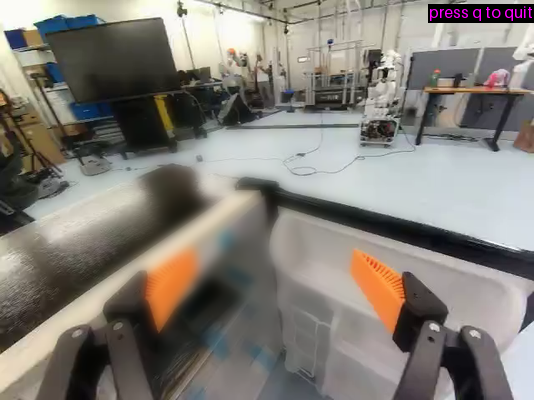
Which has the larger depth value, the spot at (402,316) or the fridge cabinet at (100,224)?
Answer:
The fridge cabinet at (100,224).
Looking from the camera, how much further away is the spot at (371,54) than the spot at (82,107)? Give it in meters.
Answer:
2.68 metres.
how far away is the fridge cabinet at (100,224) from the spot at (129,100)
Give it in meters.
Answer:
3.87 metres.
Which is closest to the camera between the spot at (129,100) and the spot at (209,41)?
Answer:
The spot at (129,100).
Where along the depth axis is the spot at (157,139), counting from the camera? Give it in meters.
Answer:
3.61 metres.
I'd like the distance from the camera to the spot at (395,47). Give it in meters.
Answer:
6.02 metres.
